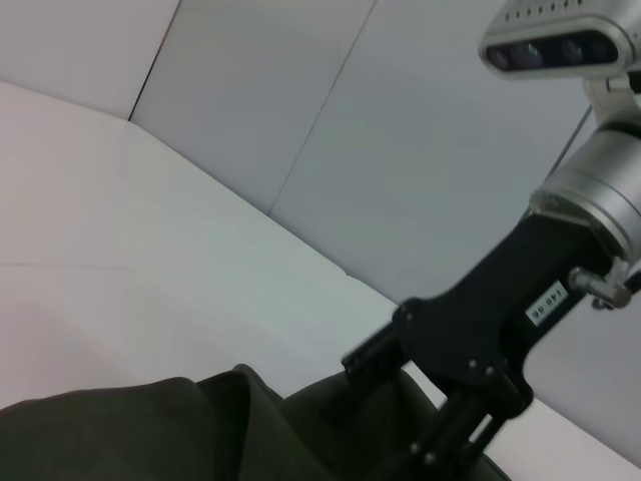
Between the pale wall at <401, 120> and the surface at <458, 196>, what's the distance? approximately 15.2 cm
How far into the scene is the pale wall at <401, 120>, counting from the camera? approximately 94.7 cm
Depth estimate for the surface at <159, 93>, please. approximately 118.7 cm
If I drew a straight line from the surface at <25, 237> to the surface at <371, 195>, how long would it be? approximately 56.4 cm
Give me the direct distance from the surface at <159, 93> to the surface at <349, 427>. approximately 98.0 cm
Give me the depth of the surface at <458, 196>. approximately 89.9 cm
